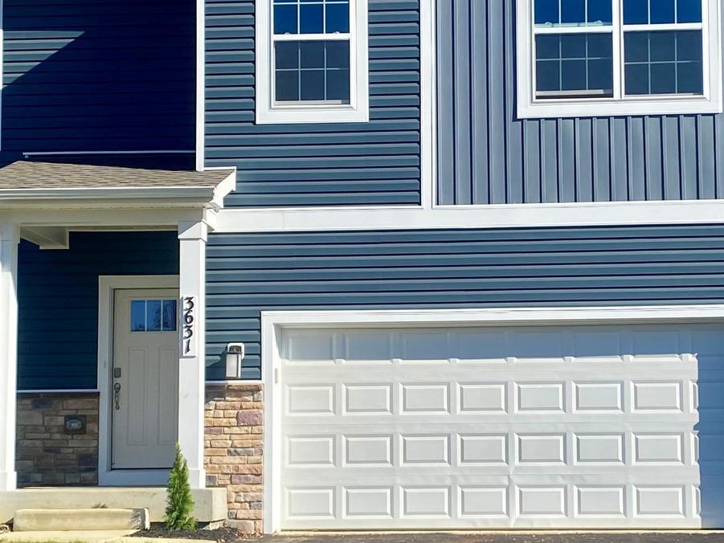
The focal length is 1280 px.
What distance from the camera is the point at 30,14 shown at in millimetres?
14771

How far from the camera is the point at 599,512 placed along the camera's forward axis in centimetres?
1246

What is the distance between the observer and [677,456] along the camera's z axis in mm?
12444

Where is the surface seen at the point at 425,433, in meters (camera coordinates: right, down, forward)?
(0.64, 1.63, 12.77)

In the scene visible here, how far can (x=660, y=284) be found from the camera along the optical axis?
12.6 m

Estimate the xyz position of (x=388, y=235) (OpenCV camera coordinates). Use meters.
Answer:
(0.27, -0.36, 12.95)

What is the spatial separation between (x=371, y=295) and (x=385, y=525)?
7.60 feet

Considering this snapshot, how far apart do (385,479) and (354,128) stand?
3562 mm

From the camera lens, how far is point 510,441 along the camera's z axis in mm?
12656

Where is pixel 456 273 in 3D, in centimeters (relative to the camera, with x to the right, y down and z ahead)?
(96, 2, 1284)

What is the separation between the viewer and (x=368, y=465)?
12.8 meters

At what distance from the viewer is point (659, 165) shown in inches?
500

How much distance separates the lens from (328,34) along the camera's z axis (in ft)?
43.1

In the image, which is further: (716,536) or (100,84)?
(100,84)

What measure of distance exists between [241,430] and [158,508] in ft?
3.59

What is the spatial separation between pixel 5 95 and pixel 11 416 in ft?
12.2

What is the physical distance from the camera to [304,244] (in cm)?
1298

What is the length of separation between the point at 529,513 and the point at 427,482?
1.06 meters

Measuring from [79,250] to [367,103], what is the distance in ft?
12.1
